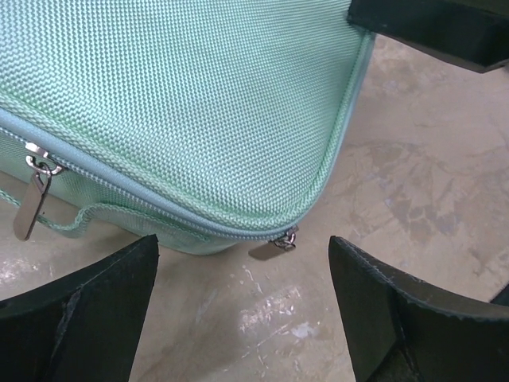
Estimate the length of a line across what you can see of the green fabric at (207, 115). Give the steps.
Physical size: about 13.0 cm
Edges: (17, 115), (347, 115)
Apparent size = 347 - 17 = 330 px
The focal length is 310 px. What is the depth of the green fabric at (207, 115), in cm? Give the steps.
Distance = focal length * physical size / apparent size = 310 * 13.0 / 330 = 12.2 cm
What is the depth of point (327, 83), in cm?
15.2
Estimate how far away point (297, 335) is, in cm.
20.4
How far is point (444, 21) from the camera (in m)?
0.16
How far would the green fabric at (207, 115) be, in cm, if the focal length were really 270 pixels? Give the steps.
Distance = focal length * physical size / apparent size = 270 * 13.0 / 330 = 10.6 cm
